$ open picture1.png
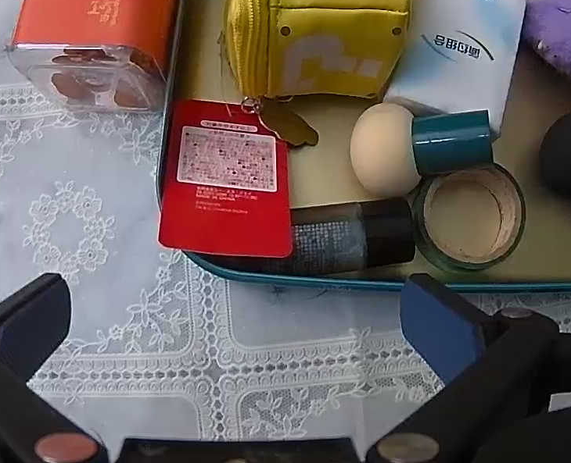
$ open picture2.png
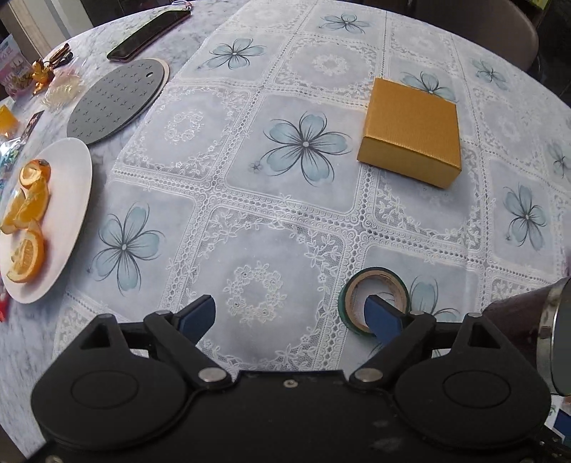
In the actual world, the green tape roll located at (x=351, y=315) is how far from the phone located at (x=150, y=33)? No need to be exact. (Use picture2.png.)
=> Straight line: 20 in.
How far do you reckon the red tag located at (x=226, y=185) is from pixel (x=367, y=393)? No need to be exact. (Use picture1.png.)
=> Straight line: 4 in.
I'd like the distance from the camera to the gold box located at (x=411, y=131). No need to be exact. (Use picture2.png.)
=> The depth is 7 in.
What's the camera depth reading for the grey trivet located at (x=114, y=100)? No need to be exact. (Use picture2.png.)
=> 10 in, roughly.
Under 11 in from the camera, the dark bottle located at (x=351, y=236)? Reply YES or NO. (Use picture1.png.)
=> YES
